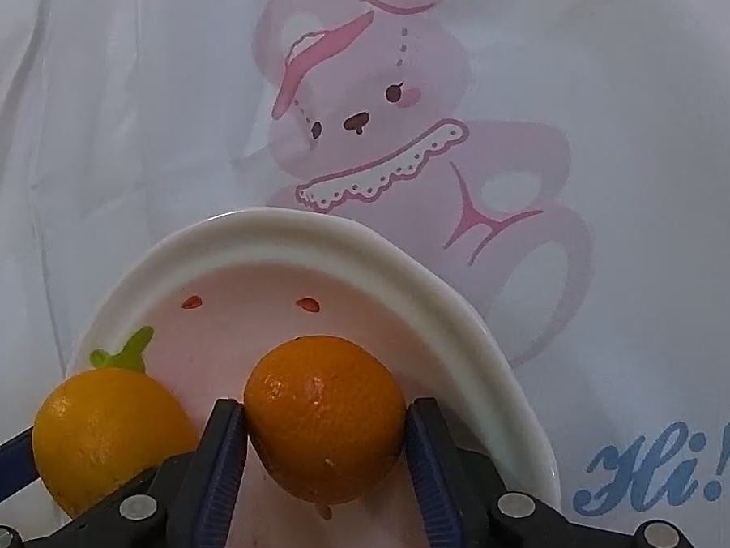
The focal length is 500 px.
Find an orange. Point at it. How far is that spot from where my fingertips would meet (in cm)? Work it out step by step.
Where the fingertips would meet: at (329, 424), depth ~ 12.9 cm
Orange: at (323, 404), depth ~ 11.3 cm
Forward = object depth - fingertip depth = 11.3 - 12.9 = -1.6 cm
Right of the fingertips ~ -0.1 cm
Down from the fingertips ~ -1.0 cm
Straight-line distance = sqrt(forward**2 + right**2 + down**2) = sqrt((-1.6)**2 + (-0.1)**2 + (-1.0)**2) = 1.9 cm
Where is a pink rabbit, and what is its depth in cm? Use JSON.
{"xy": [368, 78], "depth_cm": 15.0}
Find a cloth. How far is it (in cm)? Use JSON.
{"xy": [719, 239], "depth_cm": 8.6}
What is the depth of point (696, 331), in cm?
8.8
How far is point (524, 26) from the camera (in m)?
0.123
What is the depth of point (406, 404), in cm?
12.8
